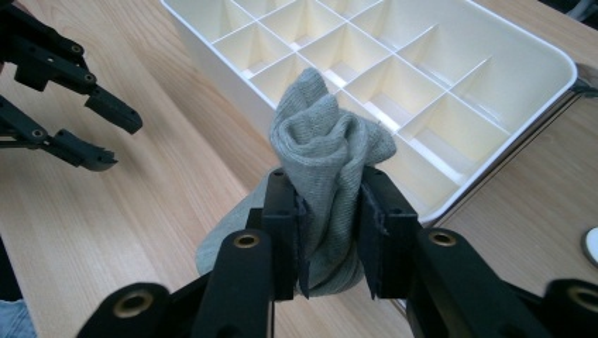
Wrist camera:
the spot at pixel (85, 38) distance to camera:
354 millimetres
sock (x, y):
(332, 165)
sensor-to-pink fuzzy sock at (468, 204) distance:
pink fuzzy sock not visible
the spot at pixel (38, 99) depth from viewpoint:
312 millimetres
